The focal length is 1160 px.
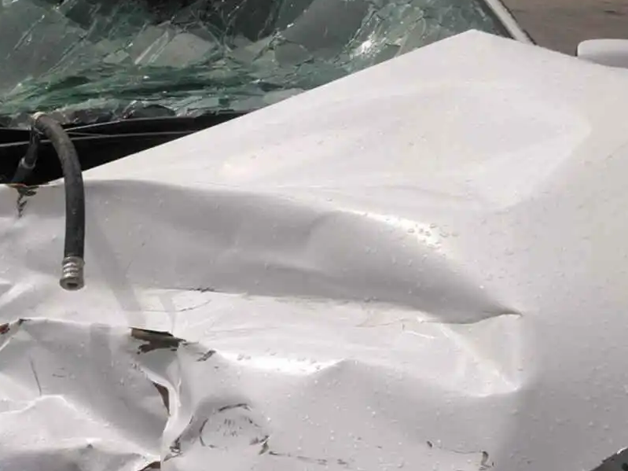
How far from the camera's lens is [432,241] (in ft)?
6.30

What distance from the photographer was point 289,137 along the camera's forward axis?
2.37 m

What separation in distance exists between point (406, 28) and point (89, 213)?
1580 millimetres

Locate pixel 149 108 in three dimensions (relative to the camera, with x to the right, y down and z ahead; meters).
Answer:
(-0.41, -0.31, 2.88)

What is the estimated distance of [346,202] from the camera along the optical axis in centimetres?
205

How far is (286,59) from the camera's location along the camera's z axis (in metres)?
3.30

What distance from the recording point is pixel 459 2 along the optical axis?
140 inches

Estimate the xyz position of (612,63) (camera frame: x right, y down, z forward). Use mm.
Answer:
(840, -482, 3373)

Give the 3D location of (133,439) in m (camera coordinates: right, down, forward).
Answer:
(-0.27, 0.30, 1.69)

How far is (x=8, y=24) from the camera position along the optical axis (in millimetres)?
3423

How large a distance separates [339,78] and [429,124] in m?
0.74

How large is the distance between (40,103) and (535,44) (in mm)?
1349

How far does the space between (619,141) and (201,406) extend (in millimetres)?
1015

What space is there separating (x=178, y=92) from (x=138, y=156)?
0.74 meters

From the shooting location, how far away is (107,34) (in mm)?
3403

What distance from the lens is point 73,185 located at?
6.98 feet

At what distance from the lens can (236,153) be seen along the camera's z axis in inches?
90.6
